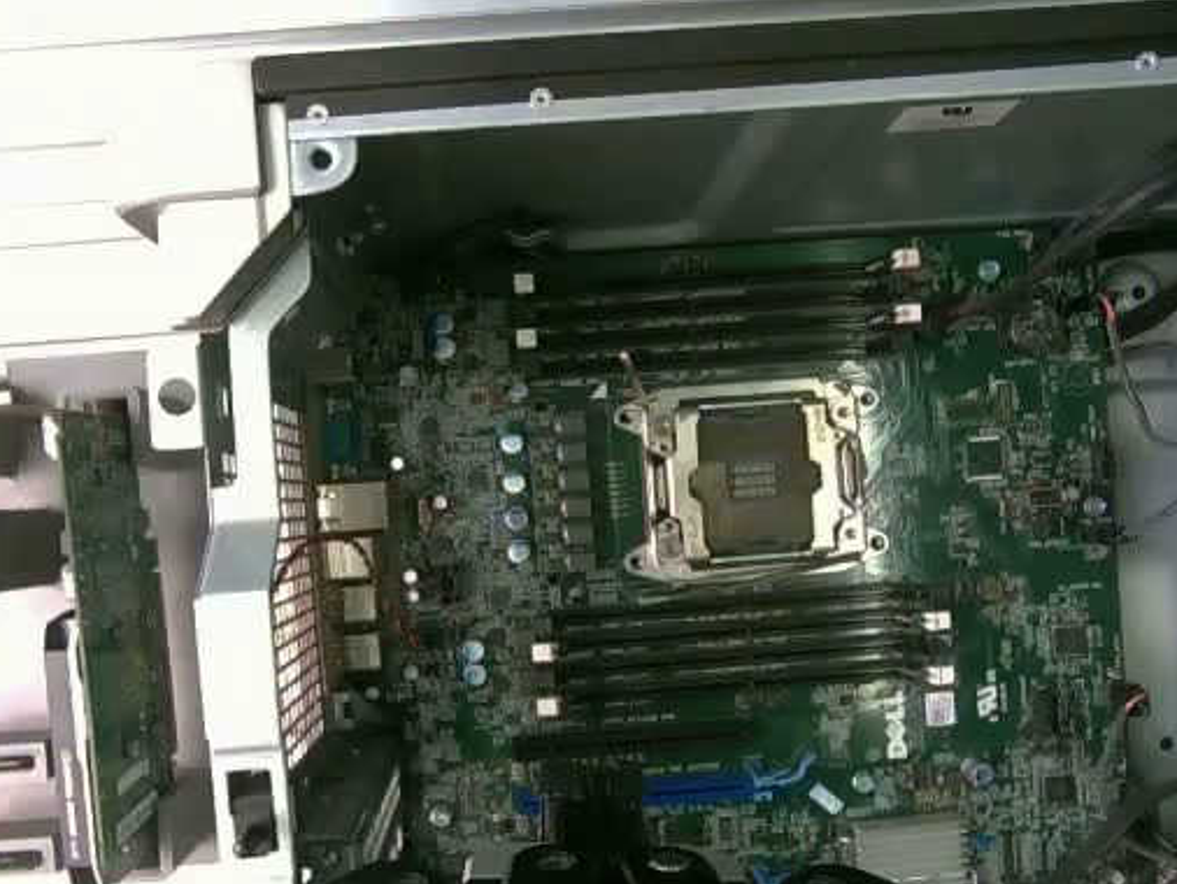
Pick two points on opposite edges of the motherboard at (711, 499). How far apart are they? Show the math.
Actual size ~ 23.6 cm
Edge pixels: (699, 250), (729, 854)
Size in the image = sqrt((729 - 699)**2 + (854 - 250)**2) = 605 px
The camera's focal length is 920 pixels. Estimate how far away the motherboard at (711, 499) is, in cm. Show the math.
Depth = focal length * actual size / size in the image = 920 * 23.6 / 605 = 35.9 cm
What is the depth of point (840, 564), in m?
0.356
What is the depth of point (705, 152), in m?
0.264
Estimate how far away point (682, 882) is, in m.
0.104
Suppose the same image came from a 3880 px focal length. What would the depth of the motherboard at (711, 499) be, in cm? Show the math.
Depth = focal length * actual size / size in the image = 3880 * 23.6 / 605 = 151.4 cm
